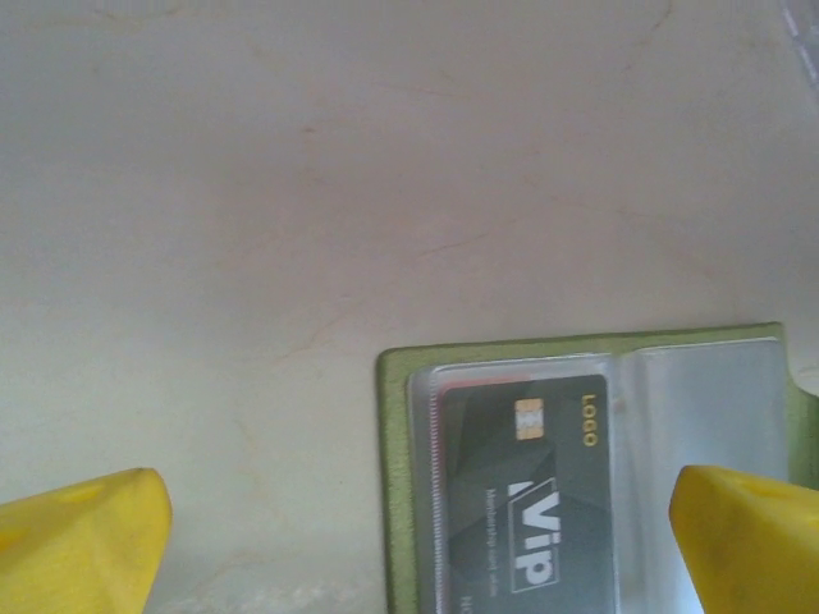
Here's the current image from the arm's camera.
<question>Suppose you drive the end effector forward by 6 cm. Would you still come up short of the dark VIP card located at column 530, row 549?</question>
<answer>no</answer>
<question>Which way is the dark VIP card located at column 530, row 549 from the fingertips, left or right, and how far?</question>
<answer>right 3.2 cm</answer>
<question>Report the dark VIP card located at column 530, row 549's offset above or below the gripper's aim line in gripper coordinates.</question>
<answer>down 4.9 cm</answer>
